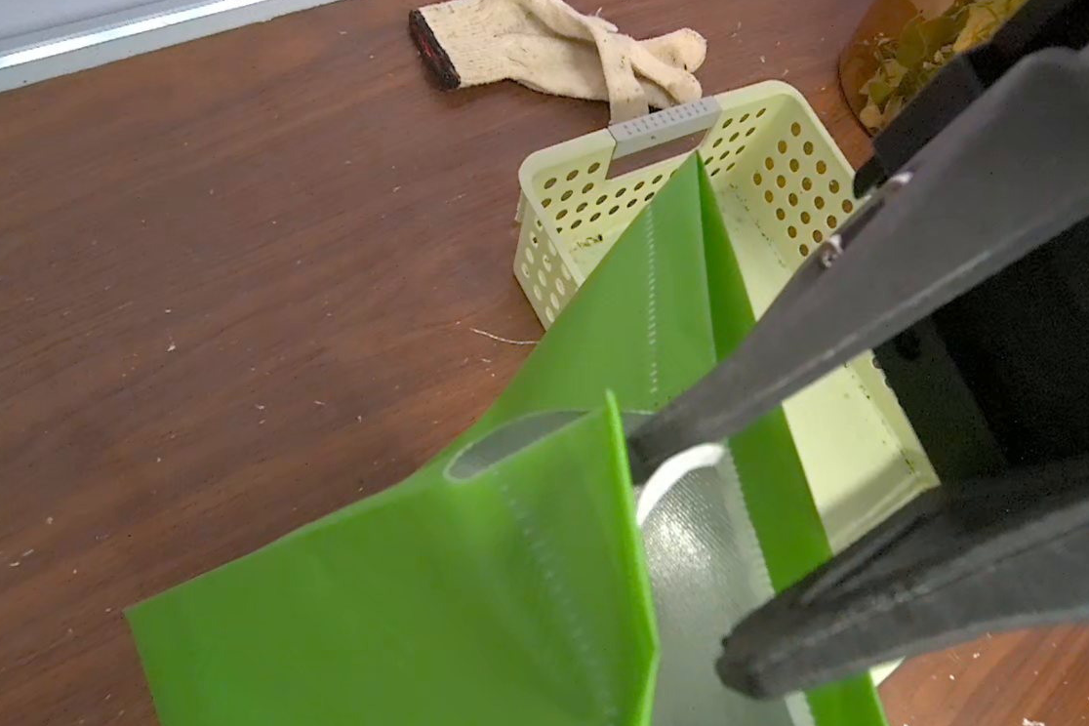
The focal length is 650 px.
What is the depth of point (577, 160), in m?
0.362
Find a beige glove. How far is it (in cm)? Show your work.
Location: (507, 30)
Edges: (410, 18), (694, 78)
Apparent size = sqrt((694 - 410)^2 + (78 - 18)^2) = 290 px
Actual size ≈ 20.7 cm
Depth = focal length * actual size / apparent size = 650 * 20.7 / 290 = 46.4 cm
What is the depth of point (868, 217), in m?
0.103
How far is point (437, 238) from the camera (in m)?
0.409
